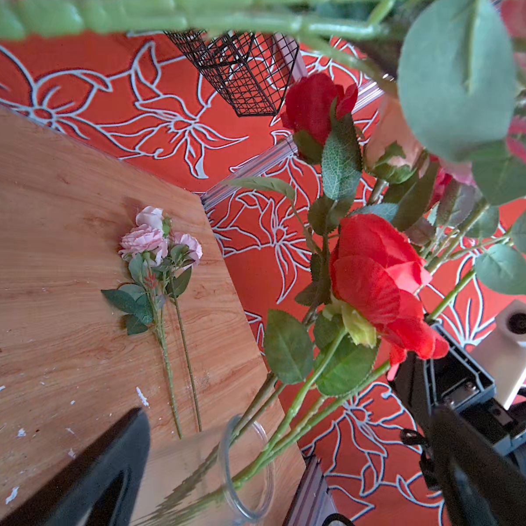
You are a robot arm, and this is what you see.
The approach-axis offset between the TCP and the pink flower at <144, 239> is 14.7 inches.
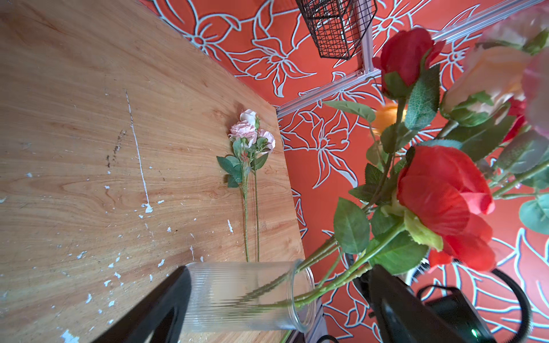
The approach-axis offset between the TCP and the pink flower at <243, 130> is 16.0 inches.
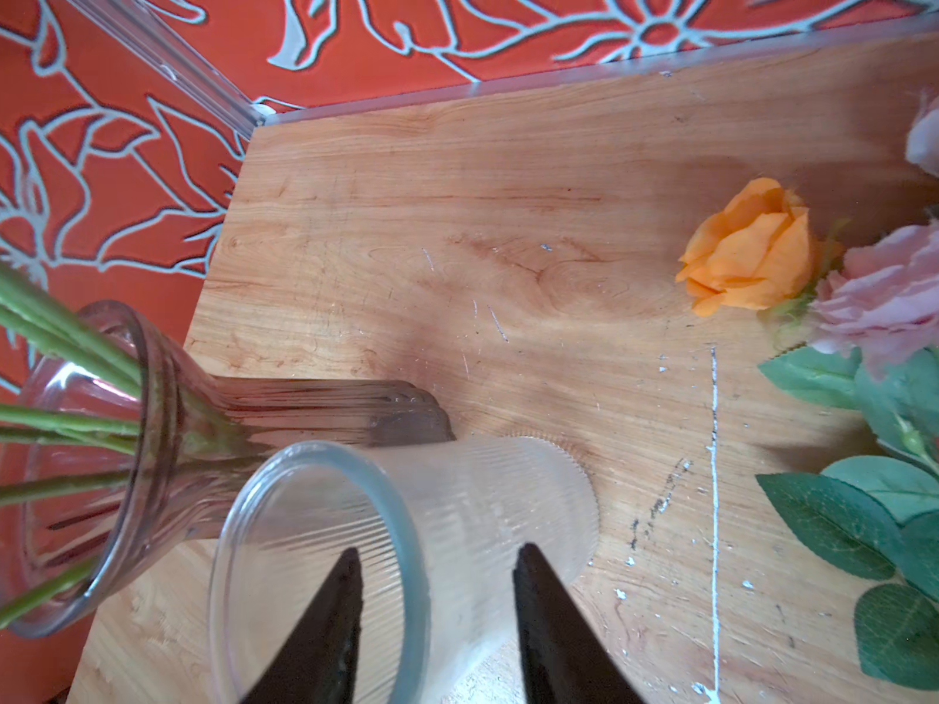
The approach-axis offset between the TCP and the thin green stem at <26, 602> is 0.5 inches.
